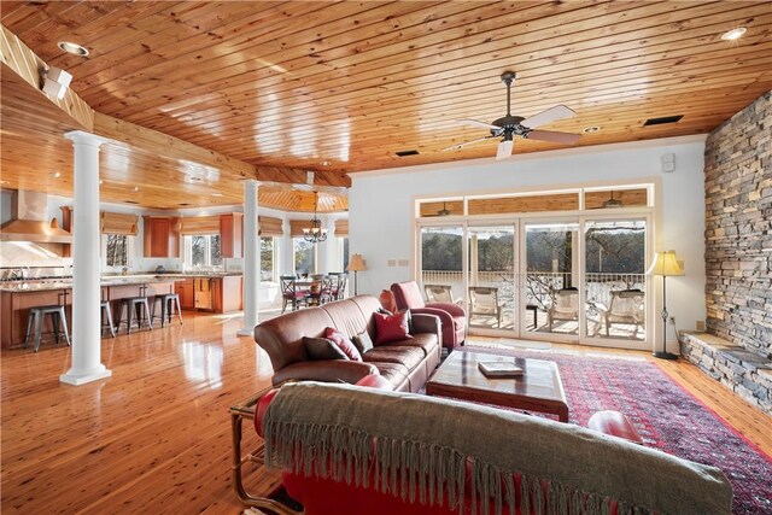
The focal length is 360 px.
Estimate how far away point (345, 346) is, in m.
2.887
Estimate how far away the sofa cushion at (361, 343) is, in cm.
340.4
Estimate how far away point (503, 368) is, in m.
2.905
